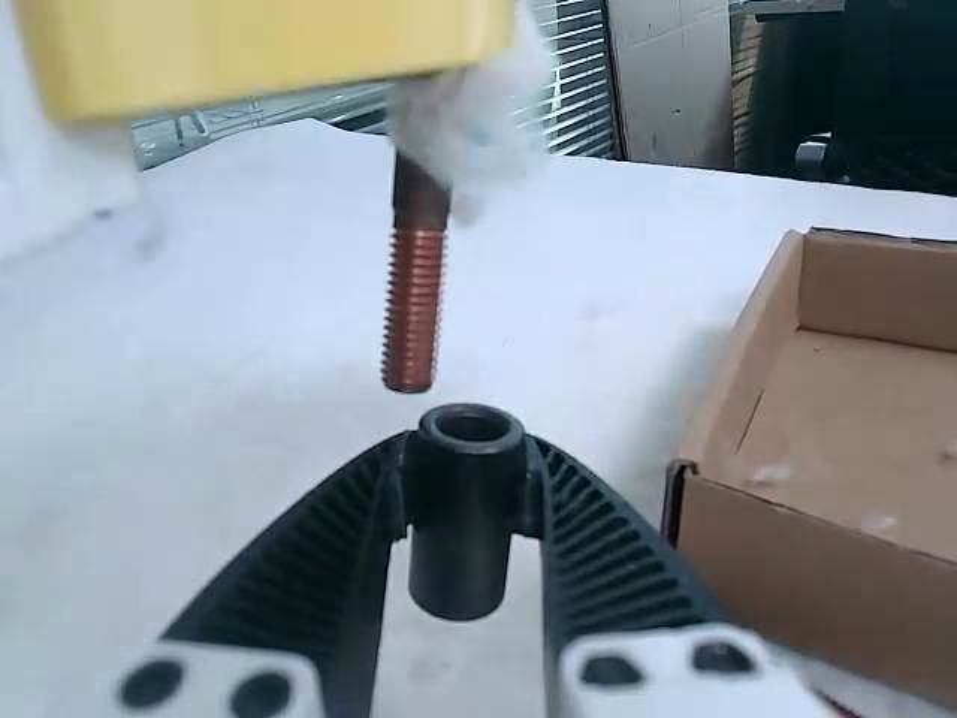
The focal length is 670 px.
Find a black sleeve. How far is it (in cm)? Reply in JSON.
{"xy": [467, 510], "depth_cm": 11.2}
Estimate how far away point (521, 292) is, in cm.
33.5
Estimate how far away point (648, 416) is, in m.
0.241
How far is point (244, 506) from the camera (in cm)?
21.9
